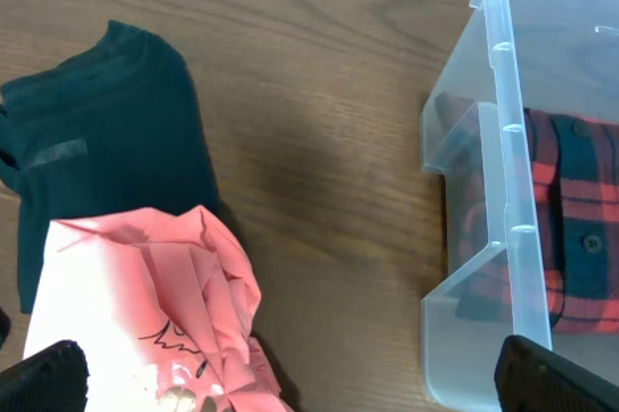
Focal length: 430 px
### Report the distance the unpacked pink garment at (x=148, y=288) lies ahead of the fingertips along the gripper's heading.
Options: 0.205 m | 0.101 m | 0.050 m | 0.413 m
0.101 m

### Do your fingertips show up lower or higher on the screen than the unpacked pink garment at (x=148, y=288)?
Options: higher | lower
lower

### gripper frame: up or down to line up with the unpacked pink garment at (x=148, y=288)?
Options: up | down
down

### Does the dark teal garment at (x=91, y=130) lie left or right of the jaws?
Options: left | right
left

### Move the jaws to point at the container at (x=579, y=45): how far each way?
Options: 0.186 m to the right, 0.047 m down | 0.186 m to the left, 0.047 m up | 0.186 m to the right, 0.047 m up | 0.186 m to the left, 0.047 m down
0.186 m to the right, 0.047 m up

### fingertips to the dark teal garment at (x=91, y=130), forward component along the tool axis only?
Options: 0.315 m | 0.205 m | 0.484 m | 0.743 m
0.205 m

